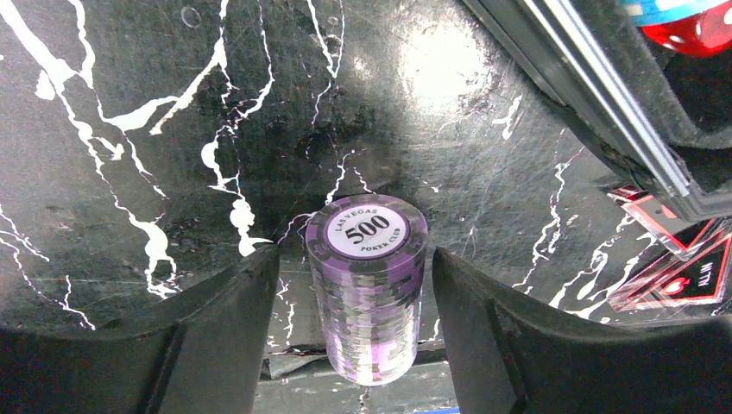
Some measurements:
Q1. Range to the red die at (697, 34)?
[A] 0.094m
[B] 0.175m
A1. A

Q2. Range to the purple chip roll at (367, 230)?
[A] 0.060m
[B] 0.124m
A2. B

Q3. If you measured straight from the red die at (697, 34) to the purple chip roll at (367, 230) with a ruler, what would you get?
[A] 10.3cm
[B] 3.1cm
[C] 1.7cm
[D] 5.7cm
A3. A

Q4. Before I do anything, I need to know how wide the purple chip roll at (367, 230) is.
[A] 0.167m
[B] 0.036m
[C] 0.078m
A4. B

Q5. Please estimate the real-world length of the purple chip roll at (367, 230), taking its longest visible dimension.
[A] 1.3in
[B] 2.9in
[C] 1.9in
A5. B

